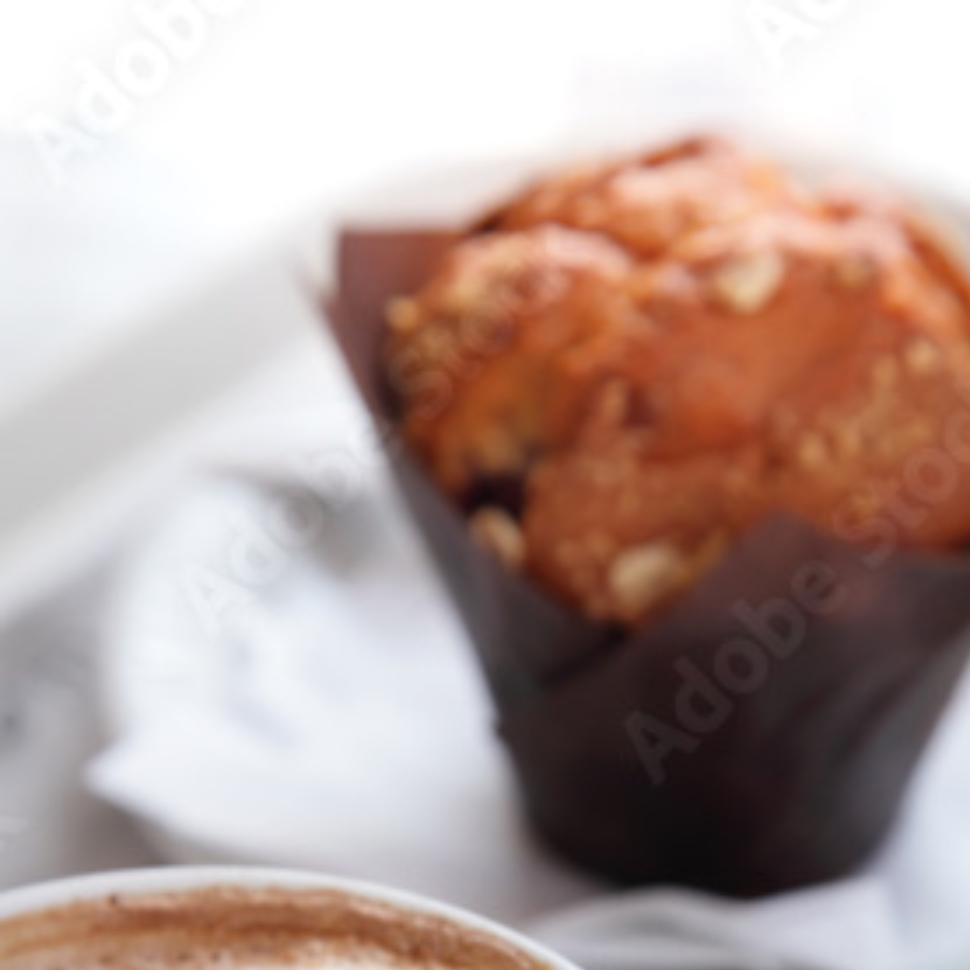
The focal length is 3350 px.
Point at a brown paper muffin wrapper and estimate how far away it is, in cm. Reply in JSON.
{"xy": [719, 667], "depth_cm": 40.9}
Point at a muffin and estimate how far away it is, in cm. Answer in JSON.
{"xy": [705, 492], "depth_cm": 40.6}
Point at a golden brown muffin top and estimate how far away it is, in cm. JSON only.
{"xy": [698, 372], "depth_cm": 40.8}
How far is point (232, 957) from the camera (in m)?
0.320
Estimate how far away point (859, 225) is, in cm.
42.6
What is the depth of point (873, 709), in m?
0.419
